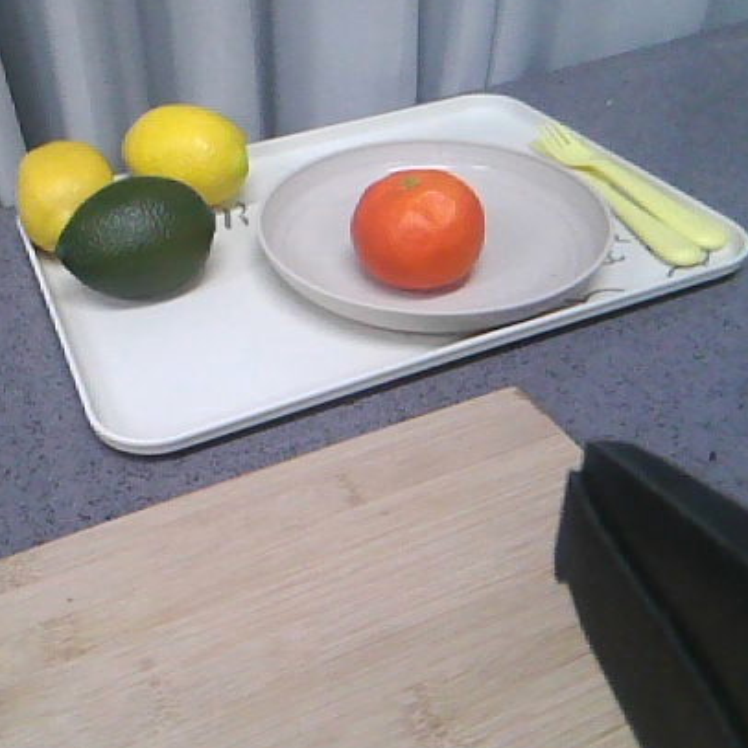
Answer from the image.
The depth at the tray at pixel x=220, y=360 is 0.46 m.
The distance from the camera to the orange at pixel x=417, y=227 comes out to 0.46 m.
The distance from the tray at pixel x=220, y=360 to the orange at pixel x=417, y=227 is 0.12 m.
The estimated width of the orange at pixel x=417, y=227 is 0.07 m.
